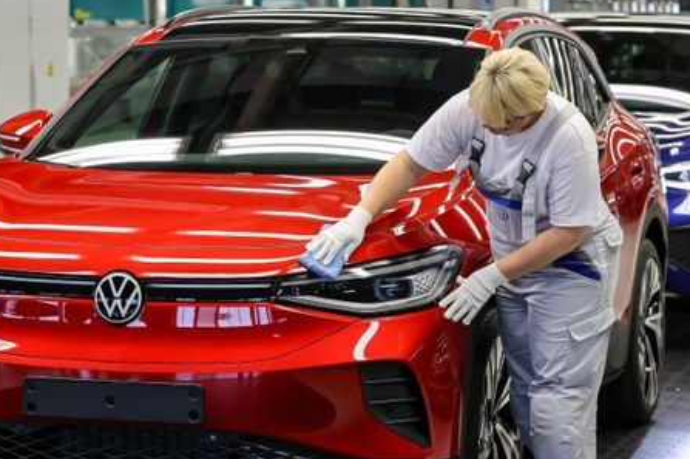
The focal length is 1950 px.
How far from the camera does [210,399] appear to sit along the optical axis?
4866 millimetres

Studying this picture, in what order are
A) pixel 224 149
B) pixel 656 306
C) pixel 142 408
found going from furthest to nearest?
pixel 656 306
pixel 224 149
pixel 142 408

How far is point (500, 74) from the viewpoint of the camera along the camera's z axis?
506 centimetres

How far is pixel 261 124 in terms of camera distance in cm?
597

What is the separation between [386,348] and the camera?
16.1ft

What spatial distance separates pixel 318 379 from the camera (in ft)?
16.0

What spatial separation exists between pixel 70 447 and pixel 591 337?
1.42 metres

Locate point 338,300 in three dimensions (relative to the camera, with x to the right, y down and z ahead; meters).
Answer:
(-0.02, 0.18, 4.97)

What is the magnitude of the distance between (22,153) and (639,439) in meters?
2.63

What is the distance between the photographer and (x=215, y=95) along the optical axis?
20.1 ft

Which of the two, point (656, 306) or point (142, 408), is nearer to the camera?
point (142, 408)

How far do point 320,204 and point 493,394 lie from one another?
0.72m

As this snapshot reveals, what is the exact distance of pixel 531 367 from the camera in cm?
534

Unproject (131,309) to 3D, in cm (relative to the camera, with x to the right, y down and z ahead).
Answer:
(-54, 20, 494)

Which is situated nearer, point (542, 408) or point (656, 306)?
point (542, 408)

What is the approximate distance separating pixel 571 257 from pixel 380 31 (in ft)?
4.35

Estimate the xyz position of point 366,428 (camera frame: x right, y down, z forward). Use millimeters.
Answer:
(55, 502, 4926)

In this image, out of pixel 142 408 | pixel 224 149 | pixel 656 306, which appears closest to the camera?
pixel 142 408

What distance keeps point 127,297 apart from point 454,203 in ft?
3.23

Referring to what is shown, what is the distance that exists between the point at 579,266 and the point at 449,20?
1.37 metres

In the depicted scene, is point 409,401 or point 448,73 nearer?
point 409,401

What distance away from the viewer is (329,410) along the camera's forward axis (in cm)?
490

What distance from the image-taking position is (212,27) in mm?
6494
